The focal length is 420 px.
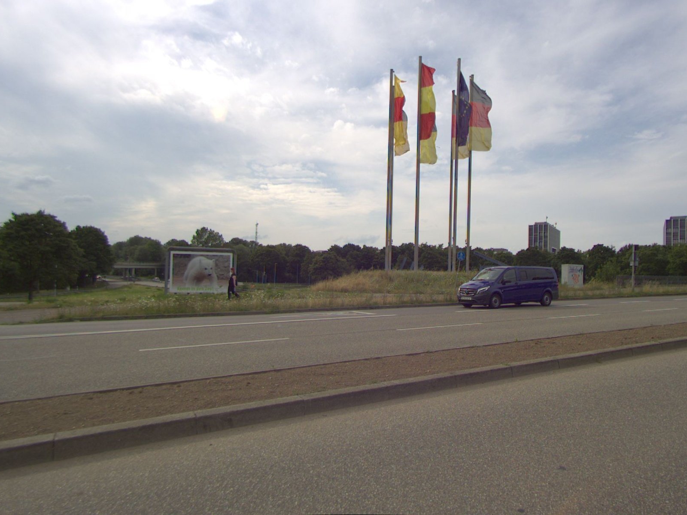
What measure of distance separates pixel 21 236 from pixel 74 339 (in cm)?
6248

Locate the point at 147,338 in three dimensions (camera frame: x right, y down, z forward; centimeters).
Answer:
(-423, 168, 927)

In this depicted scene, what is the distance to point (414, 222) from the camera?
3746cm

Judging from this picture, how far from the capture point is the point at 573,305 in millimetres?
17524

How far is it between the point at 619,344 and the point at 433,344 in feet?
10.4

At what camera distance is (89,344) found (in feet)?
28.5

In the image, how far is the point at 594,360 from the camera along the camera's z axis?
21.2 feet

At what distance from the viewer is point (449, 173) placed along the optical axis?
145 feet

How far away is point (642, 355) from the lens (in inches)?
275

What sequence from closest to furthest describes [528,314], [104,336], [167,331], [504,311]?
[104,336] < [167,331] < [528,314] < [504,311]

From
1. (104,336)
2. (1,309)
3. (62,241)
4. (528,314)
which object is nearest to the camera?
(104,336)

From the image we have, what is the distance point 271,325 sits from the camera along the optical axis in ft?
37.5

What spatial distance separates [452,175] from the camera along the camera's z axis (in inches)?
1488

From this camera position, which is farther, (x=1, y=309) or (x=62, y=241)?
(x=62, y=241)

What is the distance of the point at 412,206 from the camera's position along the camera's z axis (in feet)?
123

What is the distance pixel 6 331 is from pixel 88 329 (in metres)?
2.05

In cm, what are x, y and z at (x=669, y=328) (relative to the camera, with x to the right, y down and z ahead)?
(704, 148, 889)

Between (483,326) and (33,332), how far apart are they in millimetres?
11254

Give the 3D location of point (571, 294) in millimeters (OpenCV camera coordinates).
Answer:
(14354, 2200, 26065)

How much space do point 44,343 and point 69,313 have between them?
25.3 ft

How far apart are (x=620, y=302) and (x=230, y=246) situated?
4633cm

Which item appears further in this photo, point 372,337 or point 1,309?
point 1,309

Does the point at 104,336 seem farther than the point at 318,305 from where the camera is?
No
